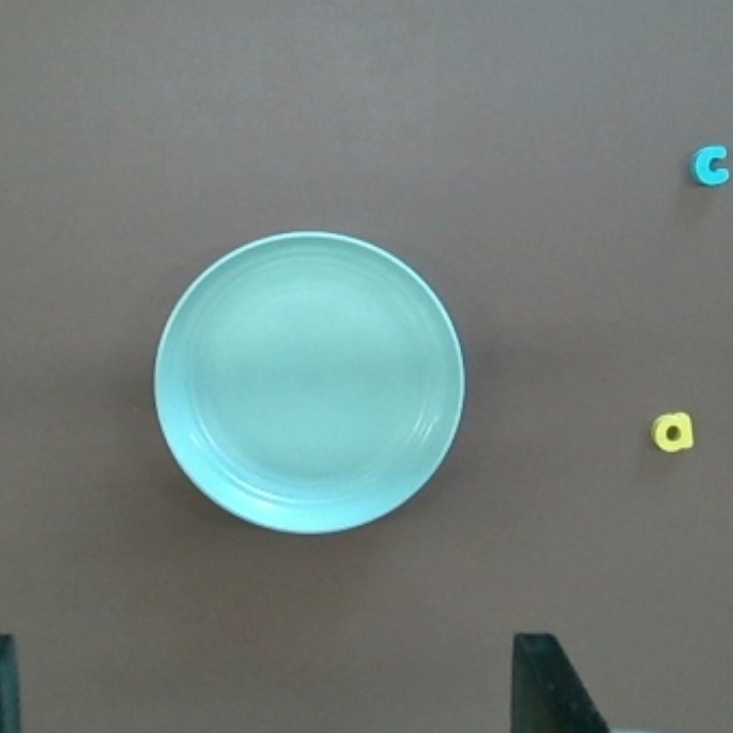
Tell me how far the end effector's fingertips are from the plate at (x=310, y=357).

Looks like 39.1 cm.

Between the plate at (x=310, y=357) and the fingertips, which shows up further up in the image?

The plate at (x=310, y=357) is further up in the image.

